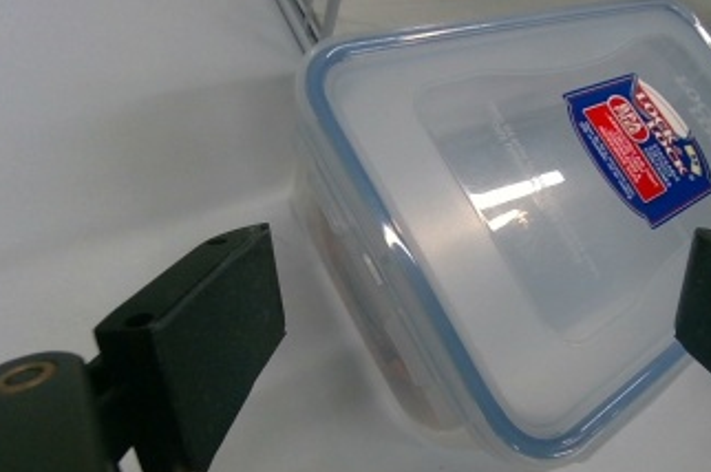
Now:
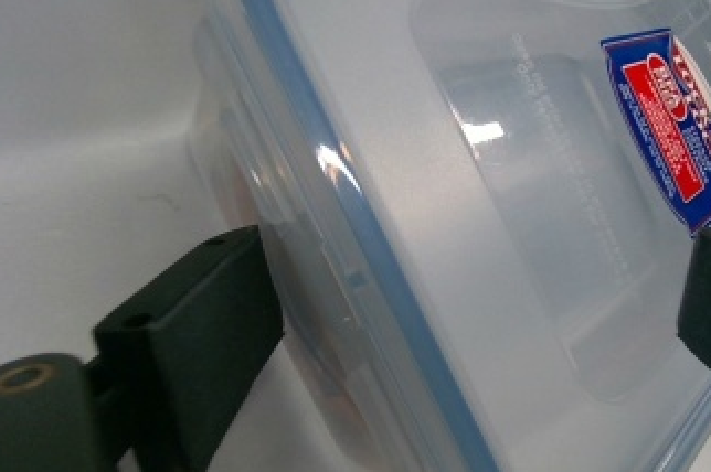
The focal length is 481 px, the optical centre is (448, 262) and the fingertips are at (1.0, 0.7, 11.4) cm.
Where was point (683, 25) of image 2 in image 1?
[650, 68]
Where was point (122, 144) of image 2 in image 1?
[252, 205]
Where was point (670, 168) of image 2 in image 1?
[629, 178]
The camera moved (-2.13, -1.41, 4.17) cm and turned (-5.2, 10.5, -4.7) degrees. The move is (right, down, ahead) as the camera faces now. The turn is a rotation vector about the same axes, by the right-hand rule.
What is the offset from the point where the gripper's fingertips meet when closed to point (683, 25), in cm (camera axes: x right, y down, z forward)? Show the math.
In image 1: (650, 68)
Lens distortion: small
With the camera's turn undone = (650, 68) rotated by (5.2, -10.5, 4.7) degrees = (575, 43)
Parallax in x = 575 - 683 = -108 px
Pixels from centre = 575 - 448 = 127 px
Depth = (focal length * move right - pixels from centre * move ahead) / parallax = (481 * (-2.13) - 127 * 4.17) / (-108) = (-1024.53 - 529.59) / (-108) = -1554.12 / (-108) = 14.4 cm
Right of the camera = (x - centre x) * depth / focal length = (683 - 448) * 14.4 / 481 = 7.0 cm
Down from the camera = (y - centre y) * depth / focal length = (25 - 262) * 14.4 / 481 = -7.1 cm
Offset = (right, down, depth) - fingertips = (7.0, -7.1, 14.4) - (1.0, 0.7, 11.4) = (6.0, -7.8, 3.0) cm
Between the fingers? no
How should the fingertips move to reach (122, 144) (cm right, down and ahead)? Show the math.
In image 1: (252, 205)
Lens distortion: small
With the camera's turn undone = (252, 205) rotated by (5.2, -10.5, 4.7) degrees = (143, 130)
Parallax in x = 143 - 122 = 21 px
Pixels from centre = 143 - 448 = -305 px
Depth = (focal length * move right - pixels from centre * move ahead) / parallax = (481 * (-2.13) - (-305) * 4.17) / 21 = (-1024.53 - (-1271.85)) / 21 = 247.32 / 21 = 11.8 cm
Right of the camera ≈ -8.1 cm
Down from the camera ≈ -3.0 cm
Offset = (right, down, depth) - fingertips = (-8.1, -3.0, 11.8) - (1.0, 0.7, 11.4) = (-9.1, -3.7, 0.4) cm
Between the fingers? no
